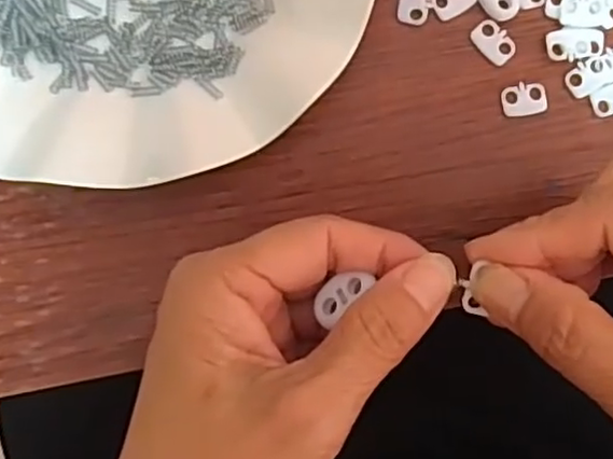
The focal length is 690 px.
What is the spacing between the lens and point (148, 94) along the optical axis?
0.268 m

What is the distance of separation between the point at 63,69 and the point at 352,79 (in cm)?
10.8

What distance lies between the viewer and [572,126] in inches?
10.57

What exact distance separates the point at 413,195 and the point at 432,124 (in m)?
0.030

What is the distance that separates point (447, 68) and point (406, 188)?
0.171ft

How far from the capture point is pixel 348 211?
273mm

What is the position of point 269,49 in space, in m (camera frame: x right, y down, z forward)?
(-0.013, -0.069, 0.261)

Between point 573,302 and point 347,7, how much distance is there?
0.450 ft

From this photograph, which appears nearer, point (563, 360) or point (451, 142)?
point (563, 360)

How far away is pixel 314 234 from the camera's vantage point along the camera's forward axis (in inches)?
8.48

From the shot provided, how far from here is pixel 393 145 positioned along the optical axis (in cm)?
27.5

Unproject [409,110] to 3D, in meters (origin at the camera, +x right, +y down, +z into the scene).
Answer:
(0.043, -0.049, 0.275)

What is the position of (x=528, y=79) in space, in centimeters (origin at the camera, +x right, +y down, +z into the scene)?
(9.1, -6.2, 26.8)

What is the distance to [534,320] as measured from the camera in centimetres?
19.2

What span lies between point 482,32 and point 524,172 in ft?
0.198

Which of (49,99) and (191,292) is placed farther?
(49,99)

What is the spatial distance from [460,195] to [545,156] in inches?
1.55

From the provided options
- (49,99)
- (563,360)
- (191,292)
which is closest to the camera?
(563,360)

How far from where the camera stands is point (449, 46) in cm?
27.1

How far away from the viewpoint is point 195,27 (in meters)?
0.268

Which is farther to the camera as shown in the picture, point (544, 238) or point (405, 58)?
point (405, 58)

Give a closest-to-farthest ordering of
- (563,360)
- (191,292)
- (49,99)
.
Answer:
1. (563,360)
2. (191,292)
3. (49,99)

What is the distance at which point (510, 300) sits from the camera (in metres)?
0.198
